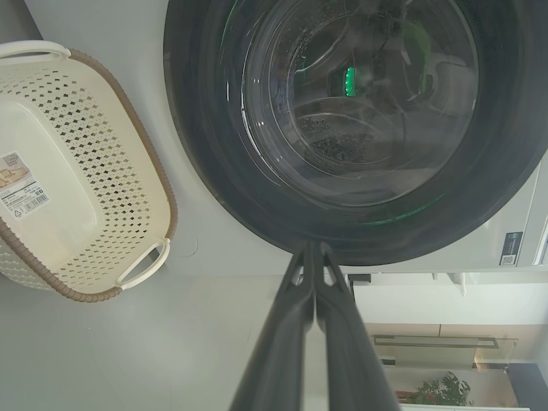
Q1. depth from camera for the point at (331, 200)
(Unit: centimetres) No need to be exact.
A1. ~44 centimetres

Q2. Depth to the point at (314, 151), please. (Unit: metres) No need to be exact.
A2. ~0.43 metres

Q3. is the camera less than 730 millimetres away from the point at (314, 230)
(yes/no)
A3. yes

